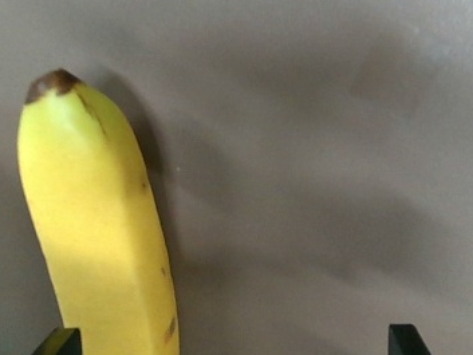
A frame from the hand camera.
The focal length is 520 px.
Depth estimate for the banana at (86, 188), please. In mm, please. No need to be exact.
160 mm
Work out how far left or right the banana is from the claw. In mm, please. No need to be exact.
Left 47 mm
